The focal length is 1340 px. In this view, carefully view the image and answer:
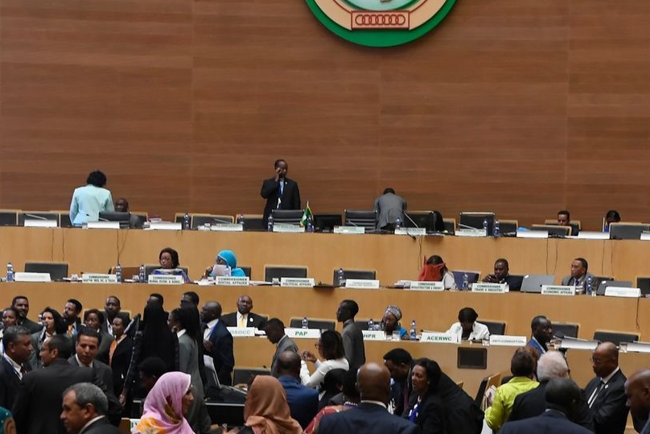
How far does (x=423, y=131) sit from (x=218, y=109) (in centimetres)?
270

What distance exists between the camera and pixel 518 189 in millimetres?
17133

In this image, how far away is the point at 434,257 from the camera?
1337cm

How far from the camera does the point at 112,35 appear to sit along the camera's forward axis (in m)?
17.6

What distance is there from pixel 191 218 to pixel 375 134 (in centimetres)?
353

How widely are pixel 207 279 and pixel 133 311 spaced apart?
2.86ft

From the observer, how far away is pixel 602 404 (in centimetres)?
666

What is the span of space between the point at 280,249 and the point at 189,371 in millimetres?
5143

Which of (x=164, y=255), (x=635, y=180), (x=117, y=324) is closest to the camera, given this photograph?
(x=117, y=324)

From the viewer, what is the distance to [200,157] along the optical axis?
17660mm

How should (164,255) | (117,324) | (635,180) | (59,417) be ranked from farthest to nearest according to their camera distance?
(635,180) > (164,255) > (117,324) > (59,417)

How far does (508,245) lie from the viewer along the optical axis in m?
14.2

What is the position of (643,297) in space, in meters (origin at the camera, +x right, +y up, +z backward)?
(3.01, -0.76, -12.55)

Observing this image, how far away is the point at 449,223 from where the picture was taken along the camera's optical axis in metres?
16.0

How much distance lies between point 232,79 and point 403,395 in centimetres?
969

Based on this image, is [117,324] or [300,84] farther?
[300,84]

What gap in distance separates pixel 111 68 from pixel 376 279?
5.65 m

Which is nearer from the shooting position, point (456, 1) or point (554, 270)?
point (554, 270)

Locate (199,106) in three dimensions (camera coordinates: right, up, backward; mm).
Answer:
(-1632, 1438, -17664)

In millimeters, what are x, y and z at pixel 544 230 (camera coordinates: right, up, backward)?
(2404, -149, -14634)

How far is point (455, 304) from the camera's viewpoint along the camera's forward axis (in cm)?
1295

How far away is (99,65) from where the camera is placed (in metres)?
17.6

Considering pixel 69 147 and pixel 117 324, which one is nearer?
pixel 117 324
